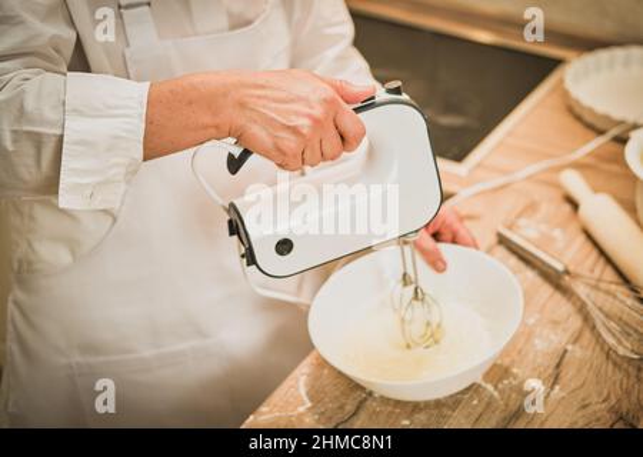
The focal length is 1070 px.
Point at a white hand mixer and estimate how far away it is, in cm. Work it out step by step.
Pixel: (379, 173)
Edge pixels: (242, 256), (436, 167)
Size in pixels = sqrt((436 - 242)^2 + (256 - 167)^2) = 213 px
Real size ≈ 18.5 cm
Distance = focal length * real size / size in pixels = 1070 * 18.5 / 213 = 92.9 cm
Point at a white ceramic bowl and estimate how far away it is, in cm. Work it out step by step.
Pixel: (446, 287)
Edge pixels: (309, 322), (520, 302)
Size in pixels = sqrt((520 - 309)^2 + (322 - 302)^2) = 212 px
Real size ≈ 21.3 cm
Distance = focal length * real size / size in pixels = 1070 * 21.3 / 212 = 107.5 cm
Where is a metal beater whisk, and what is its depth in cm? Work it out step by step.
Pixel: (415, 304)
Edge pixels: (400, 239), (425, 347)
Size in pixels = sqrt((425 - 400)^2 + (347 - 239)^2) = 111 px
Real size ≈ 11.1 cm
Distance = focal length * real size / size in pixels = 1070 * 11.1 / 111 = 107.0 cm
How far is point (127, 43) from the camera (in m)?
1.032
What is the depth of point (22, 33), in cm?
94.6
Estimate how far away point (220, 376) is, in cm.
119.9
